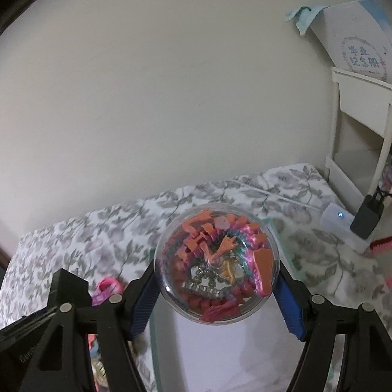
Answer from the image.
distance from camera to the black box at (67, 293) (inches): 4.8
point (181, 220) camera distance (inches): 4.6
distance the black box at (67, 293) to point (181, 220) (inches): 5.2
